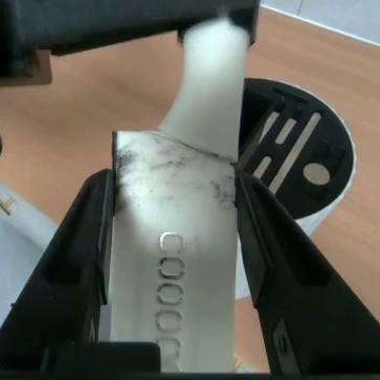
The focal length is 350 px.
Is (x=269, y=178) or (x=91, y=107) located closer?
(x=269, y=178)

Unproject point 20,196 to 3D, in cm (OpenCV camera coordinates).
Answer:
(-25.7, 1.1, 49.6)

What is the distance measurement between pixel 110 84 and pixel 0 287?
99.6 centimetres

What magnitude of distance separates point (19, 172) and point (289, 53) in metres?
0.546

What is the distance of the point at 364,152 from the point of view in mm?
557

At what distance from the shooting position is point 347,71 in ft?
2.162

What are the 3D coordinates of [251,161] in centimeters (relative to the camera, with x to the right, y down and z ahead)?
(4.9, -2.4, 29.1)

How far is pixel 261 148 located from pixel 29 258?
1226 mm

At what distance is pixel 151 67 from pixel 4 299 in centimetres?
103.9

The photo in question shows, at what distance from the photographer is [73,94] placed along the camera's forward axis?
62.6 centimetres

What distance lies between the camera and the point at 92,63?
0.680 metres

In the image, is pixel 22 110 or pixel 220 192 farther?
pixel 22 110

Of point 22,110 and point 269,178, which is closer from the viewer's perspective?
point 269,178

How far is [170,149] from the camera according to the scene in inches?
5.57

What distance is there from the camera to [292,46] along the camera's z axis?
0.702 metres

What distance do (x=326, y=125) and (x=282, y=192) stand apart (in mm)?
77

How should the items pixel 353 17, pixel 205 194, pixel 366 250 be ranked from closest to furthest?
pixel 205 194 → pixel 366 250 → pixel 353 17

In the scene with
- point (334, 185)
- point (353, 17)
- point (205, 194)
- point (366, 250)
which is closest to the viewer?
point (205, 194)

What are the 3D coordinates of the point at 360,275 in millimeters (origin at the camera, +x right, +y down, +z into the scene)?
(207, 106, 450)

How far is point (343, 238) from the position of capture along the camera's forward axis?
47.5cm

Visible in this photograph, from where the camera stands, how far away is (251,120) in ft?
1.033

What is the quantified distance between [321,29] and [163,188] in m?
0.698

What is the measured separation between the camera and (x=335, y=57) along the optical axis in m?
0.680
